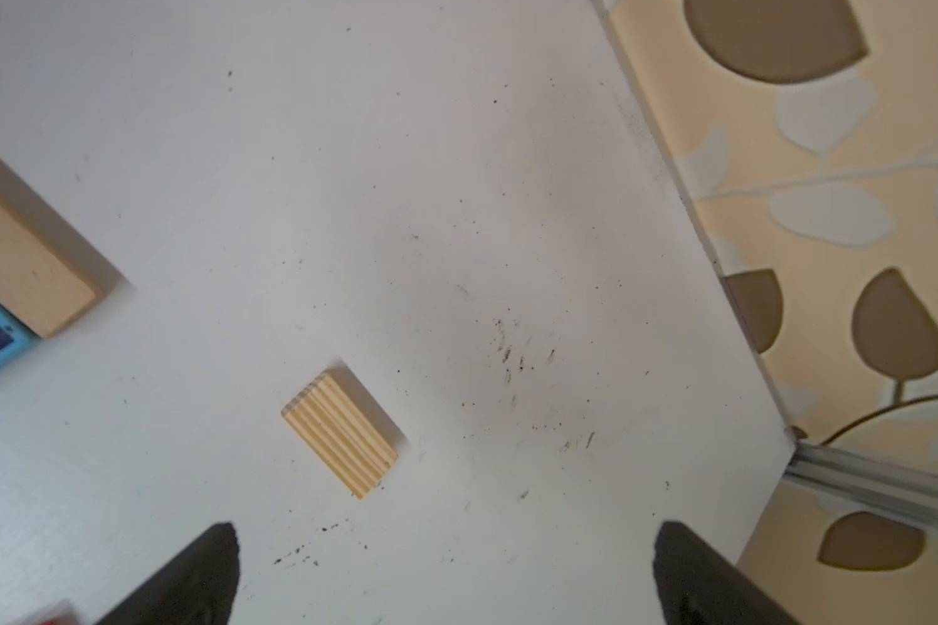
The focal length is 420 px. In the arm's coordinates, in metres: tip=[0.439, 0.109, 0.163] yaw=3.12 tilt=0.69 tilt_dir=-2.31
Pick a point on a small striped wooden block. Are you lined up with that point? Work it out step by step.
Small striped wooden block: at (338, 433)
Going straight down, the gripper lands at: (311, 424)
Gap right in the image ≈ 0.014 m
Gap up in the image ≈ -0.006 m
Image right, in the arm's axes = (cos(yaw), sin(yaw)) = (cos(3.12), sin(3.12)) = (-1.000, 0.022)
Image up, in the arm's axes = (-sin(yaw), cos(yaw)) = (-0.022, -1.000)
Move = gap right × image right + gap up × image up = 0.014 × (-1.000, 0.022) + (-0.006) × (-0.022, -1.000) = (-0.014, 0.006) m
Goal = tip + move = (0.439, 0.109) + (-0.014, 0.006) = (0.425, 0.115) m
Length of the move = √((-0.014)² + 0.006²) = 0.015 m
Lined up (within 0.02 m)? 0.015 < 0.02, so yes
